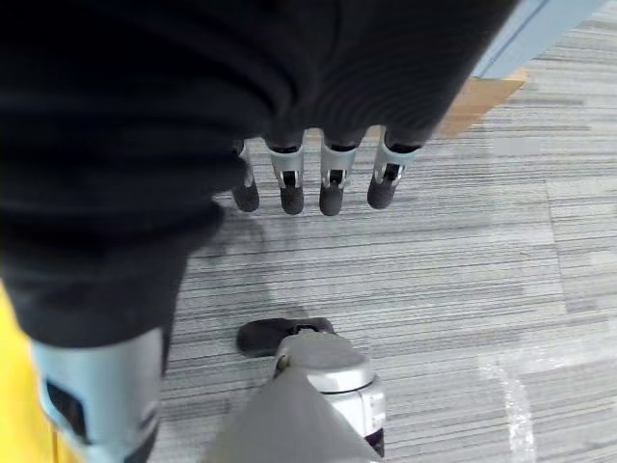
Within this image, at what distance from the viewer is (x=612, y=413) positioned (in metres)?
0.630

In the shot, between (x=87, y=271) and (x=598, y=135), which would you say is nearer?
(x=87, y=271)

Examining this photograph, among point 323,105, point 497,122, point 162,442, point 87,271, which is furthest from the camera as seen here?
point 497,122

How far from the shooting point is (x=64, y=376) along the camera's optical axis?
74mm

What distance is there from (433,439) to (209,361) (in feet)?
1.530

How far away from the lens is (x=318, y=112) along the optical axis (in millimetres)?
88

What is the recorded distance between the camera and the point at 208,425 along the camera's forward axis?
57.4 cm

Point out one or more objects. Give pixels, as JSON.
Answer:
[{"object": "grey striped carpet floor", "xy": [463, 280]}]

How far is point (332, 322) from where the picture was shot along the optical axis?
61.8 centimetres

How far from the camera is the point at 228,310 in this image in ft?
1.981

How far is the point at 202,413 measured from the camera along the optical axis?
1.892ft

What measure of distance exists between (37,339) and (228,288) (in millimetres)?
554

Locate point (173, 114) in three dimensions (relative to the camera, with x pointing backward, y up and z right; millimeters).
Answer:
(-50, 21, -20)

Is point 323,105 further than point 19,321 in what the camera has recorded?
Yes

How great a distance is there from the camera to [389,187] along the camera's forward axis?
0.606 feet

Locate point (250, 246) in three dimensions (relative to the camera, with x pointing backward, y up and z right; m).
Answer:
(-0.623, 0.000, -0.091)

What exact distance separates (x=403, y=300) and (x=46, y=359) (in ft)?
2.090
